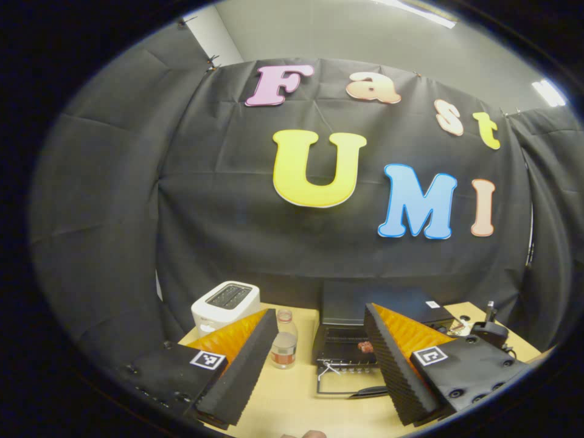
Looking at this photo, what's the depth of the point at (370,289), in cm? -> 51.9 centimeters
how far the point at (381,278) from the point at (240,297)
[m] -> 0.527 meters
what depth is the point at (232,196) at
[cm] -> 70.6 centimeters
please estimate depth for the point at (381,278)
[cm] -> 67.0 centimeters
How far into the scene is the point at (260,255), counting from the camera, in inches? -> 28.1 inches
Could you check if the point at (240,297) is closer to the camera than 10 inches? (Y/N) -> N
